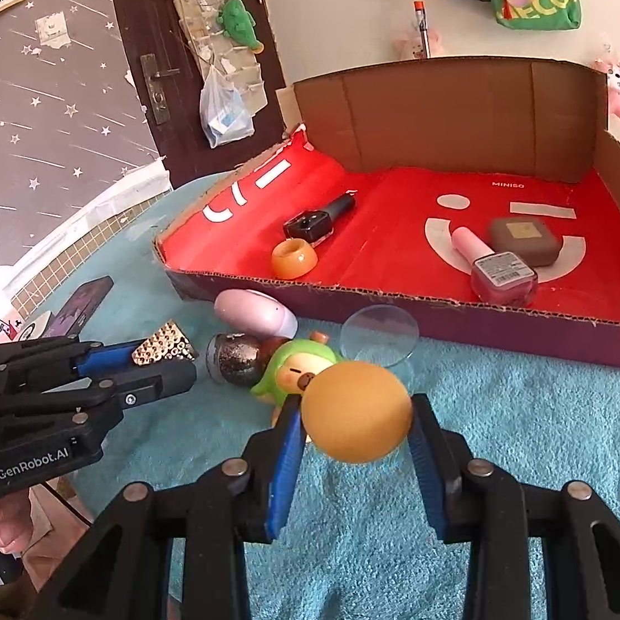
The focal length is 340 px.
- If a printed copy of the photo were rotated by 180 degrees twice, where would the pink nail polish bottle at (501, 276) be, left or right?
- Right.
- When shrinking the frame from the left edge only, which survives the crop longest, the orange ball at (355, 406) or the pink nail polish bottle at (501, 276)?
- The pink nail polish bottle.
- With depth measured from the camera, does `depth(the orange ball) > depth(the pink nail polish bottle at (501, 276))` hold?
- No.
